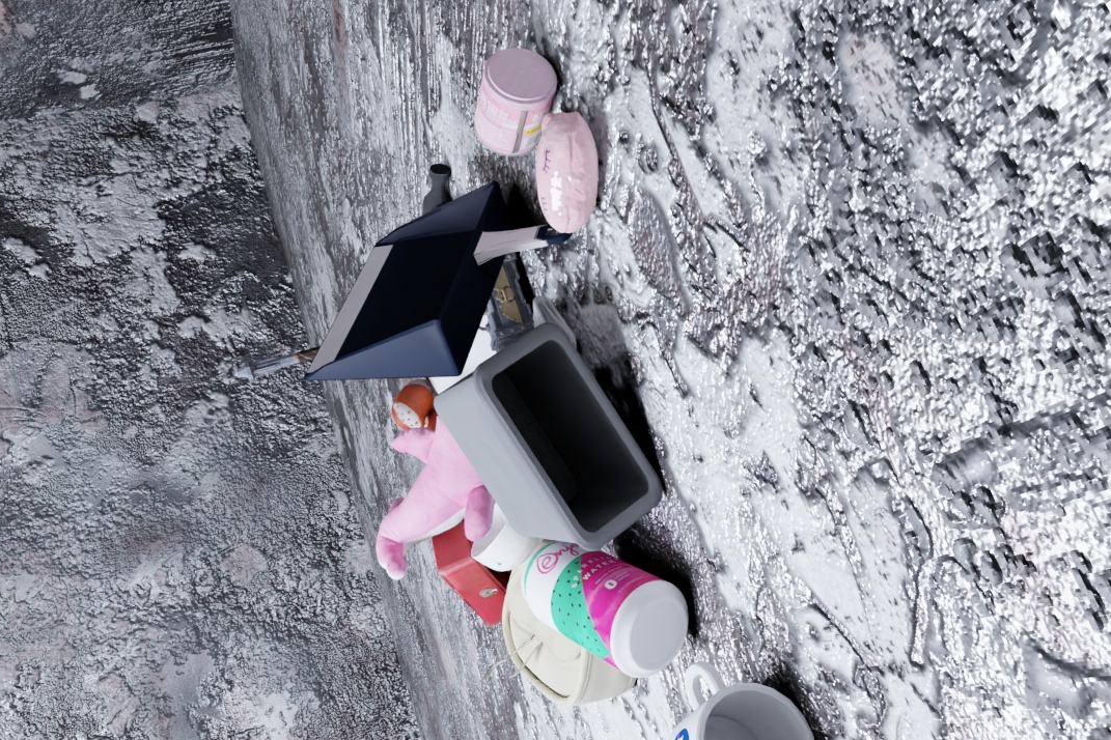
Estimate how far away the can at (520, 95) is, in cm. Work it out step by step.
Edges: (515, 48), (515, 155)
Actual size ≈ 9.9 cm
Size in pixels = 155 - 48 = 107 px
Focal length ≈ 950 px
Distance from the camera = focal length · actual size / size in pixels = 950 · 9.9 / 107 = 87.9 cm
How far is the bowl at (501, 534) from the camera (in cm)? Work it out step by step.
Edges: (495, 506), (540, 544)
Actual size ≈ 6.7 cm
Size in pixels = √((540 - 495)² + (544 - 506)²) = 59 px
Distance from the camera = focal length · actual size / size in pixels = 950 · 6.7 / 59 = 107.9 cm
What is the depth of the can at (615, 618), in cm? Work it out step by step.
Edges: (529, 555), (680, 649)
Actual size ≈ 16.7 cm
Size in pixels = √((680 - 529)² + (649 - 555)²) = 178 px
Distance from the camera = focal length · actual size / size in pixels = 950 · 16.7 / 178 = 89.1 cm
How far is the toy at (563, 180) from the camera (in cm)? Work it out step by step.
Edges: (568, 112), (568, 233)
Actual size ≈ 10.7 cm
Size in pixels = 233 - 112 = 121 px
Distance from the camera = focal length · actual size / size in pixels = 950 · 10.7 / 121 = 84.0 cm
